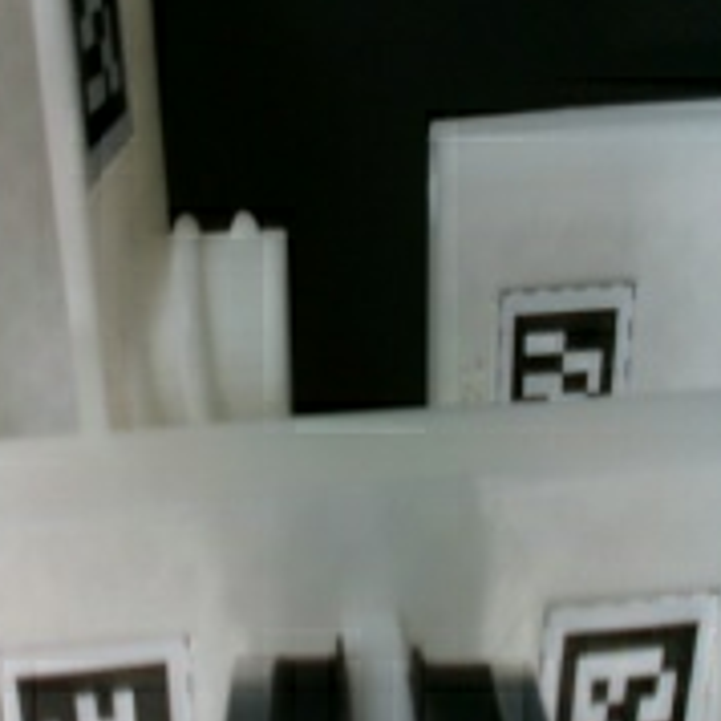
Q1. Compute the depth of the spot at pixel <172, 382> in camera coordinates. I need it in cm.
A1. 9.6 cm

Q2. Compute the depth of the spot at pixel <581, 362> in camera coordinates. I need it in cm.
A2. 12.9 cm

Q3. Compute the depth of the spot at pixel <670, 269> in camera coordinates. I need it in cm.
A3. 12.6 cm

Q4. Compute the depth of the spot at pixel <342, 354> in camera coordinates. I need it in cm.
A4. 13.8 cm

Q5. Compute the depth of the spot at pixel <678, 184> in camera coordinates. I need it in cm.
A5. 12.3 cm

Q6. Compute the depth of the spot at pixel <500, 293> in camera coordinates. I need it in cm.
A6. 12.6 cm

